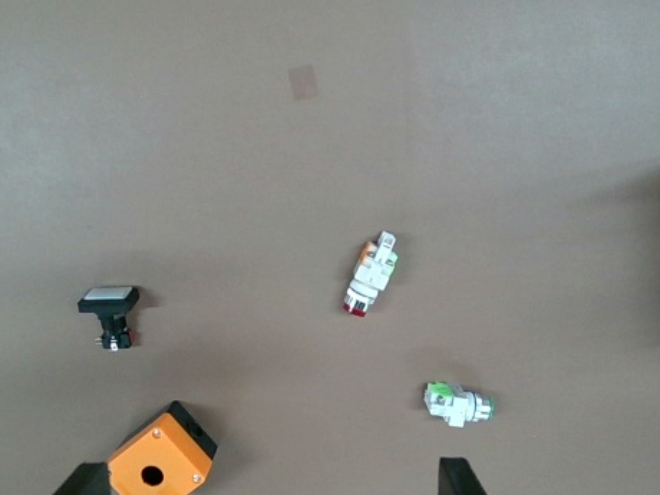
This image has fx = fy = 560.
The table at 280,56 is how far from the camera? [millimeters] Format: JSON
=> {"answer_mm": 517}
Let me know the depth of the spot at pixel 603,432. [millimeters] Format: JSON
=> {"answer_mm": 577}
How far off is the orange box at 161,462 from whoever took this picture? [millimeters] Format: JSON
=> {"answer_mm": 512}
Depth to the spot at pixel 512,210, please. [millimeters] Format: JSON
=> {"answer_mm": 540}
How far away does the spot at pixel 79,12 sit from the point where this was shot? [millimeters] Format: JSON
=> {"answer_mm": 510}
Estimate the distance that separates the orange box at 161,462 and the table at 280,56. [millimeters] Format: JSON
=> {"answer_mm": 396}
